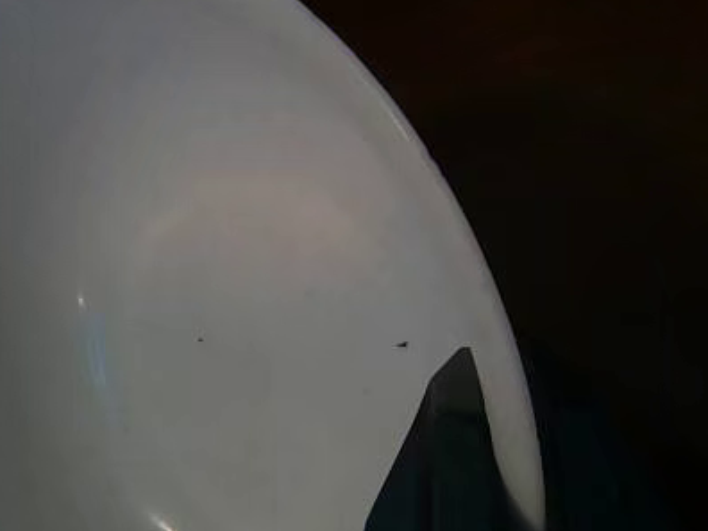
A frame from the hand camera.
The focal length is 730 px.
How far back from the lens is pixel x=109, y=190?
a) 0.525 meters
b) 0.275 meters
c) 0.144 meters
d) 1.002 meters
c)
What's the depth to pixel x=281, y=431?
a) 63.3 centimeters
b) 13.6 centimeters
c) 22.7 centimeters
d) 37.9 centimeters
b)
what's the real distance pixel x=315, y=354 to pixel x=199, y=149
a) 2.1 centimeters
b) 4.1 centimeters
b)
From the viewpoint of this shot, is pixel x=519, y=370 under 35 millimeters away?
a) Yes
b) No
b)
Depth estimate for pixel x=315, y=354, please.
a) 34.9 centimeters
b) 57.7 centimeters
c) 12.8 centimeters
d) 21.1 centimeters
c)
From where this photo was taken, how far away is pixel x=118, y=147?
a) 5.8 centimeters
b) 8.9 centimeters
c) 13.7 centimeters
c)
